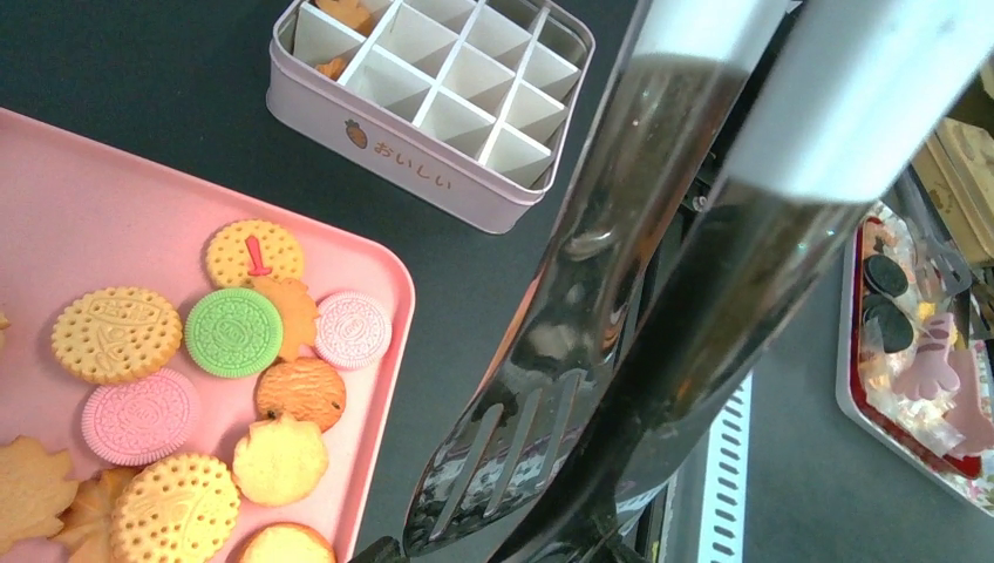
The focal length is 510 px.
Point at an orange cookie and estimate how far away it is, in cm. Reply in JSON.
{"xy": [301, 386], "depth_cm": 25.8}
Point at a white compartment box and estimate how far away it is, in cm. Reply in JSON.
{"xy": [443, 110], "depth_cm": 32.0}
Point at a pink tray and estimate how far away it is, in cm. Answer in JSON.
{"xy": [111, 219], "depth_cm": 25.2}
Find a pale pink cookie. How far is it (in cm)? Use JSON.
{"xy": [143, 413], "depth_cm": 22.5}
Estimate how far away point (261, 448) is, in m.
0.231
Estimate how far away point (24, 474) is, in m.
0.197
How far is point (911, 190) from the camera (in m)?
0.594
